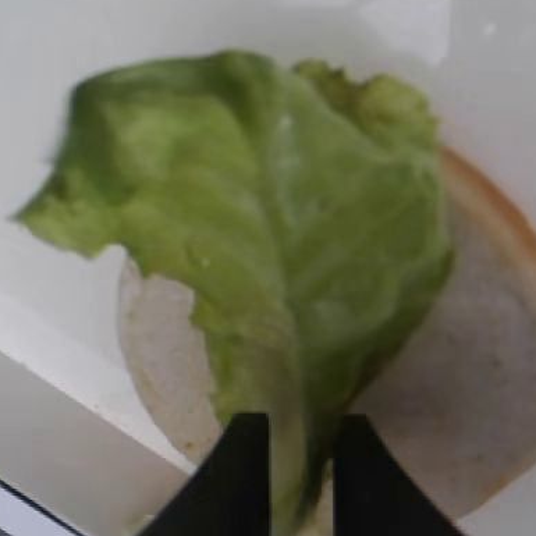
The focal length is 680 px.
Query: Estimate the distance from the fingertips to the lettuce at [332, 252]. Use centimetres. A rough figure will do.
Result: 4 centimetres.
